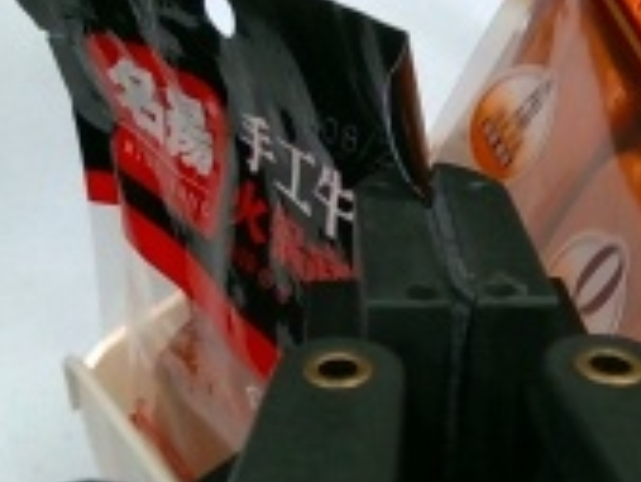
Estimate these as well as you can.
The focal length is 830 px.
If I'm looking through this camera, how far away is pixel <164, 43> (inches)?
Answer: 5.9
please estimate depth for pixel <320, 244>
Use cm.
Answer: 13.3
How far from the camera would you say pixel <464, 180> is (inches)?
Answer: 4.5
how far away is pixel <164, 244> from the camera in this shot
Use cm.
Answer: 17.9
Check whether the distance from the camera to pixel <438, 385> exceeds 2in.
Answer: Yes
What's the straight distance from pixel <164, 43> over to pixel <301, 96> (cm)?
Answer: 4.1
